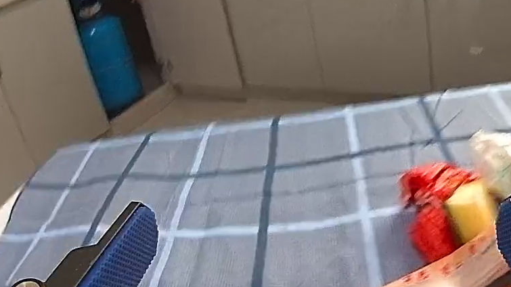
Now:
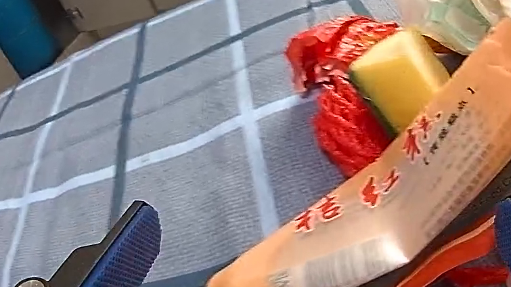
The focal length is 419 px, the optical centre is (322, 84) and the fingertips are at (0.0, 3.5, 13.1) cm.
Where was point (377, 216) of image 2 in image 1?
[448, 280]
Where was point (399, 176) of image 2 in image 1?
[463, 263]
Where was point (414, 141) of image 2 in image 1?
[473, 247]
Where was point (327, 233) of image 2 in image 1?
[420, 286]
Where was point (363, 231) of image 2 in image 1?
[440, 286]
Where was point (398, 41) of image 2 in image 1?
[473, 192]
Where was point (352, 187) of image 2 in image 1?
[435, 266]
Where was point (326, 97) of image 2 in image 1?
[423, 215]
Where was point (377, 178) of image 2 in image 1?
[450, 263]
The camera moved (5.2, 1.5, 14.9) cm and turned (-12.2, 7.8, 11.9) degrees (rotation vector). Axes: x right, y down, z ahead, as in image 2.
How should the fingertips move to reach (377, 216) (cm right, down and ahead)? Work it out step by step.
Same point in image 1: (448, 280)
Lens distortion: too large to triangulate
Estimated depth: about 13.8 cm
Right of the camera: about 1.9 cm
Down from the camera: about 4.5 cm
From the fingertips = (right, down, depth) - fingertips = (1.9, 4.5, 13.8) - (0.0, 3.5, 13.1) = (1.9, 1.0, 0.7) cm
Is that point where the fingertips would close? maybe
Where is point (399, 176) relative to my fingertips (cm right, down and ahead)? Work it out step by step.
Same point in image 1: (463, 263)
Lens distortion: too large to triangulate
Estimated depth: about 14.3 cm
Right of the camera = (x - centre x) * depth / focal length = (399 - 322) * 14.3 / 419 = 2.6 cm
Down from the camera = (y - centre y) * depth / focal length = (176 - 84) * 14.3 / 419 = 3.1 cm
From the fingertips = (right, down, depth) - fingertips = (2.6, 3.1, 14.3) - (0.0, 3.5, 13.1) = (2.6, -0.4, 1.2) cm
Is that point where the fingertips would close? maybe
